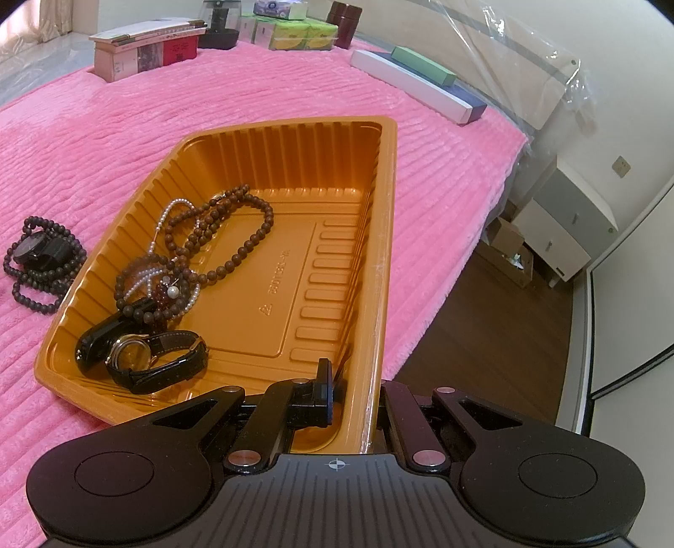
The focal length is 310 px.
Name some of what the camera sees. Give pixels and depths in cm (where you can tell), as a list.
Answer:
- dark bead strand (39, 269)
- dark container (218, 25)
- orange tray (389, 236): 14.1 cm

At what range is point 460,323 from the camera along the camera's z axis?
3.315 ft

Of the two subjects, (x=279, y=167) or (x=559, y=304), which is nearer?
(x=279, y=167)

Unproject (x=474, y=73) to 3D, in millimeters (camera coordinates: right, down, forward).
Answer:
(659, -1039, 1122)

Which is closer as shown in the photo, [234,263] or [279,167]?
[234,263]

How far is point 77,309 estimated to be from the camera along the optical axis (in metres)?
0.16

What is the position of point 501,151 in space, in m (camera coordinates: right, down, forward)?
(0.411, -0.348, 0.649)

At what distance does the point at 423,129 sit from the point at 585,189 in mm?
1057

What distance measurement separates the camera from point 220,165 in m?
0.28

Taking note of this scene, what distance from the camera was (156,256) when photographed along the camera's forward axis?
22.1 cm

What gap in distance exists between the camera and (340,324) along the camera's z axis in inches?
7.76

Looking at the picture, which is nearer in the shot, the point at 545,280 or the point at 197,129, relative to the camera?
the point at 197,129

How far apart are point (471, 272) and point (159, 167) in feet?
3.84

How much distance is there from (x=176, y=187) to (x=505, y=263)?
1.30 m

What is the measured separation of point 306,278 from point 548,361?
1.22m

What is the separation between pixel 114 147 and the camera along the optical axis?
301 millimetres

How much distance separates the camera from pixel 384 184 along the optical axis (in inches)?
6.33

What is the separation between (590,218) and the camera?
0.99m
